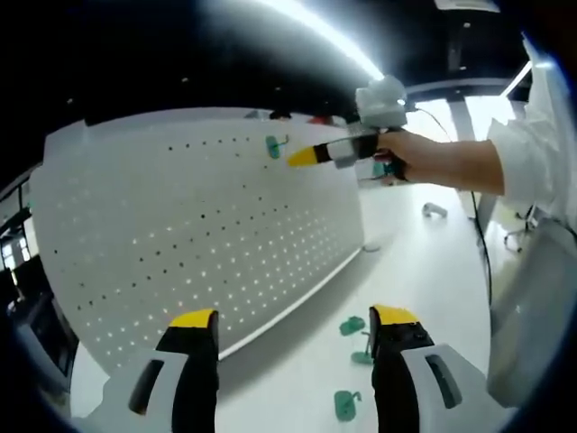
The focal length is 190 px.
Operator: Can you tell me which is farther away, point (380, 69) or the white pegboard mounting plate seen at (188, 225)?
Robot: Point (380, 69)
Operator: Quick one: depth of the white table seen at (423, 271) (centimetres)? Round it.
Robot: Approx. 36 centimetres
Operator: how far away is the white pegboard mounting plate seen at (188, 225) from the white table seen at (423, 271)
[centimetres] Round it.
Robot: Approx. 47 centimetres
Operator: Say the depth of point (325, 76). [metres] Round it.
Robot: Approx. 2.68 metres
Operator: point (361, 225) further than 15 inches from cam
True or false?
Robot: True
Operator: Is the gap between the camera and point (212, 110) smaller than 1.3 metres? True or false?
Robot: False
